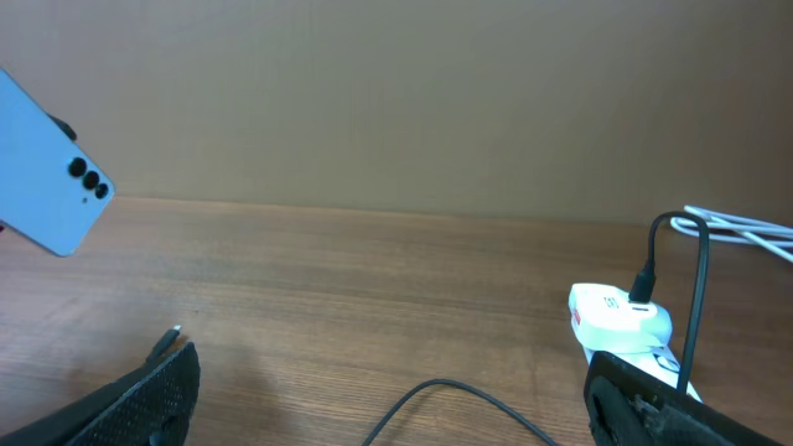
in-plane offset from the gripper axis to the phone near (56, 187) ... left 0.235 meters, down 0.022 meters
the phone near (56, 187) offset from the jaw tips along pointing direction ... 0.187 meters
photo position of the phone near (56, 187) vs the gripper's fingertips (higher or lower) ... higher
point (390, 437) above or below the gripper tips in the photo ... below
